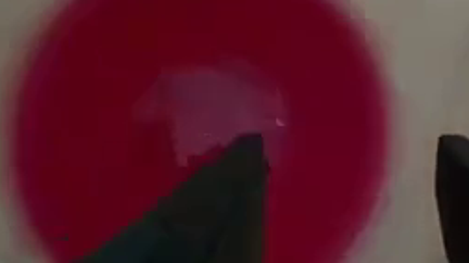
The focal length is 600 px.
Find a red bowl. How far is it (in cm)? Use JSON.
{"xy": [201, 49], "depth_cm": 21.5}
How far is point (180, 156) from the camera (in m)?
0.211
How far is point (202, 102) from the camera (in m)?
0.217
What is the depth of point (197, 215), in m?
0.072
